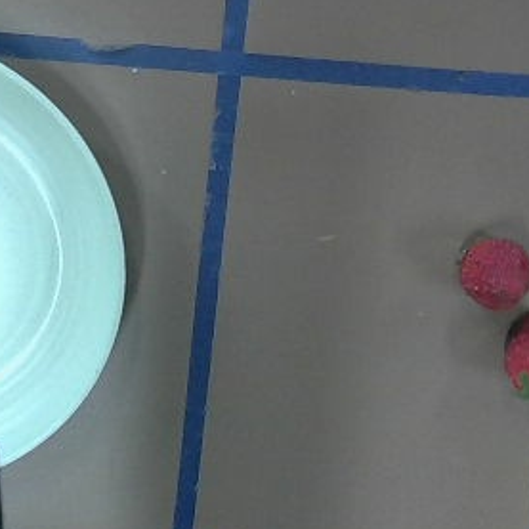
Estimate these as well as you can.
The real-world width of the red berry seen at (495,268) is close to 3 centimetres.
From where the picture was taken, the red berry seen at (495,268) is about 39 centimetres away.
